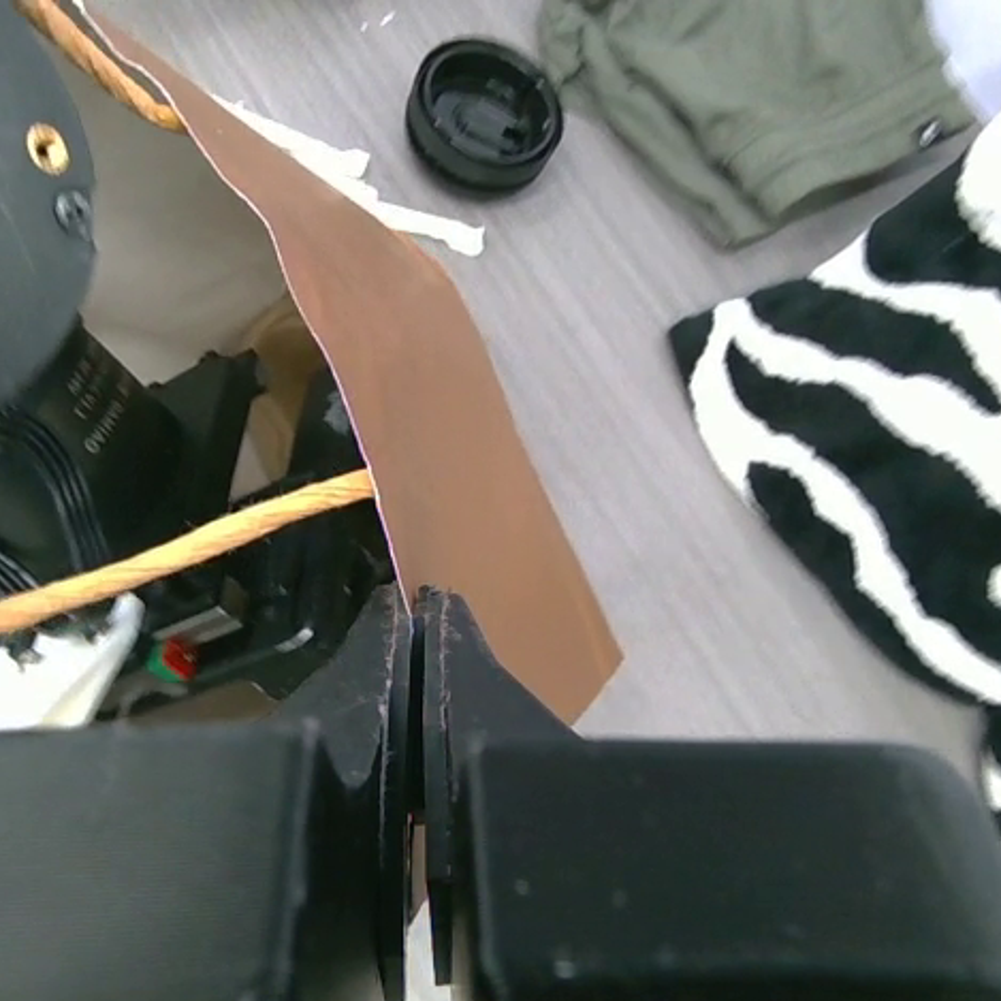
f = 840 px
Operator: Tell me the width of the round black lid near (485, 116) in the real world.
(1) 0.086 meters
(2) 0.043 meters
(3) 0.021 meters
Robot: 1
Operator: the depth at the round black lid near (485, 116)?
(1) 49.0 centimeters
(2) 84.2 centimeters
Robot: 1
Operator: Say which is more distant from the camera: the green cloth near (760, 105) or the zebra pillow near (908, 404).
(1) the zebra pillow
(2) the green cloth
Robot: 2
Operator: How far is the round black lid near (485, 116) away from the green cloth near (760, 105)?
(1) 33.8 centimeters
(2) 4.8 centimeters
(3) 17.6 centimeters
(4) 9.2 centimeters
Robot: 3
